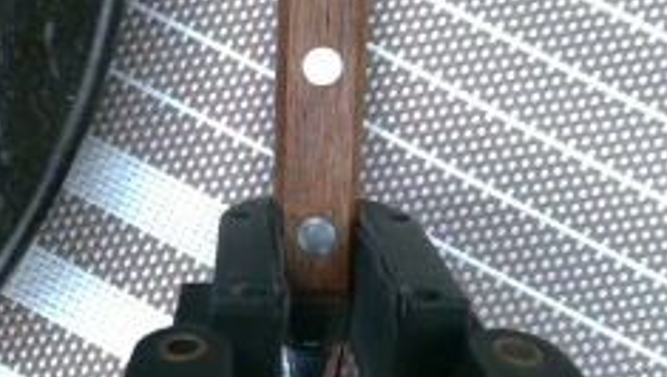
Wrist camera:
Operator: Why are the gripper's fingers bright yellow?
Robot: They aren't yellow; the gripper's fingers are black.
Operator: How far off is the surface at 120,92 from whoever took this picture (millimeters)? Leave out the unit.
Robot: 111
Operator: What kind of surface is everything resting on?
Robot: A woven, striped mat or cloth
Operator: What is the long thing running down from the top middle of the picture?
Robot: It is a brown wooden handle with round rivets in it.
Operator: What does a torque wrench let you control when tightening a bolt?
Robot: How much turning force is applied
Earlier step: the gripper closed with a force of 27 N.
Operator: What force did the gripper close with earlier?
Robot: 27 N
